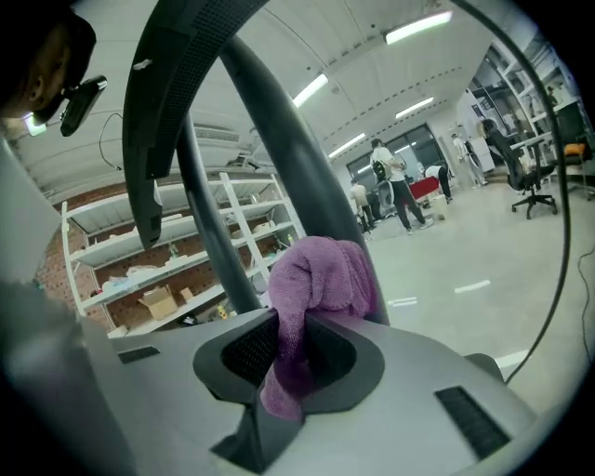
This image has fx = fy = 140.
How far from the camera would you say the wad located at [322, 279] is in cm? Return JSON.
Answer: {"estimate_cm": 10.1}
Determine whether the surface at [318, 225] is positioned at a distance of less than 6.5 centimetres from the camera. Return JSON.
Answer: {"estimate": false}
Which one is more in the foreground, the post located at [279, 167] or the surface at [327, 302]? Return JSON.
Answer: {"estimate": "surface at [327, 302]"}
what is distance of the surface at [351, 279] to the camera
(in cm) Return JSON.
Answer: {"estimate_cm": 10.7}
camera to the surface at [313, 243] distance pls
(in cm) Return JSON.
Answer: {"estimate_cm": 11.1}
Which one is farther, camera-wise: the surface at [295, 346] or the surface at [239, 242]? Return JSON.
Answer: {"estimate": "surface at [239, 242]"}
